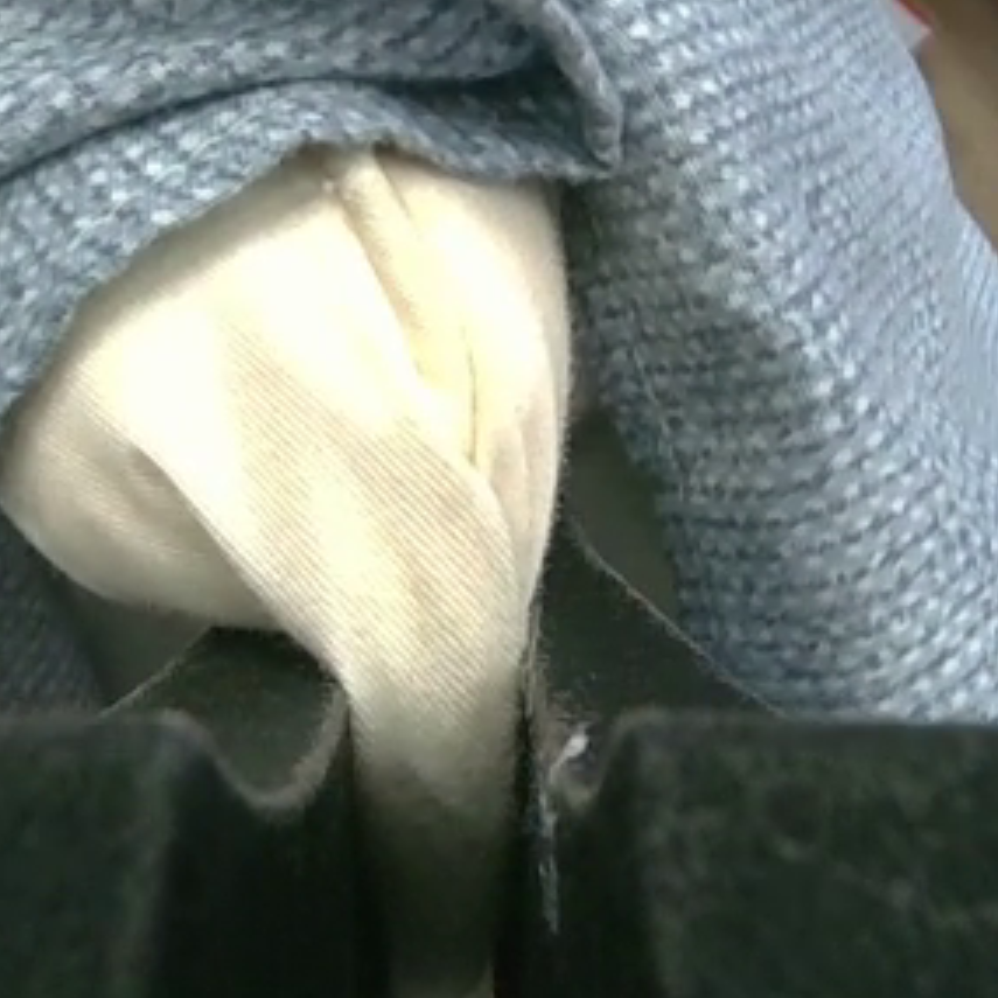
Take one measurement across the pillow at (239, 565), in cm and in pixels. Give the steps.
Real size ≈ 3.6 cm
Endpoints: (24, 533), (530, 609)
Size in pixels = √((530 - 24)² + (609 - 533)²) = 512 px
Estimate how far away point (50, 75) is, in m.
0.096
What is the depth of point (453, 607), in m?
0.085
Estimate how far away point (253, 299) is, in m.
0.092
